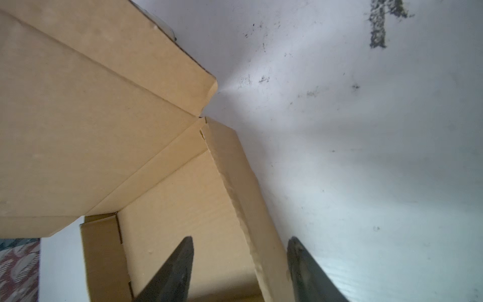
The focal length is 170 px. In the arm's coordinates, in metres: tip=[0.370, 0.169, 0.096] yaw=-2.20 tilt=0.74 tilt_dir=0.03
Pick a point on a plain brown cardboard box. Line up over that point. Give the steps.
Plain brown cardboard box: at (109, 146)
Spot straight below the gripper: (280, 210)
Error right in the image ~ -0.111 m
Error up in the image ~ 0.055 m
Image right, in the arm's axes = (cos(yaw), sin(yaw)) = (cos(-2.20), sin(-2.20)) = (-0.589, -0.808)
Image up, in the arm's axes = (-sin(yaw), cos(yaw)) = (0.808, -0.589)
Move = error right * image right + error up * image up = -0.111 * (-0.589, -0.808) + 0.055 * (0.808, -0.589) = (0.110, 0.057) m
Target = tip + move = (0.370, 0.169) + (0.110, 0.057) = (0.480, 0.226) m
Distance to move = sqrt(0.110**2 + 0.057**2) = 0.124 m
Lined up before moving (within 0.02 m)? 0.124 >= 0.02, so no
